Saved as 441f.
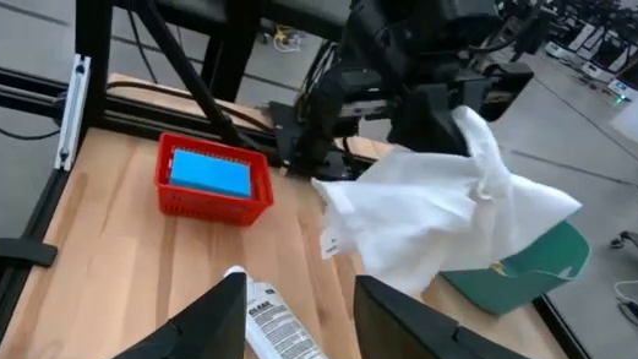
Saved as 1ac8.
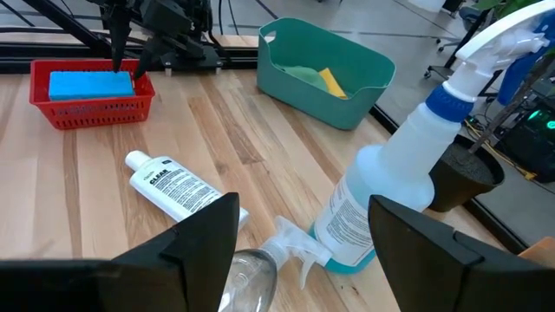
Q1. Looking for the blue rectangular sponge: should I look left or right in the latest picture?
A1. Left

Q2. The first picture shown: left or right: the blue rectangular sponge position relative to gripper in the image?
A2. Left

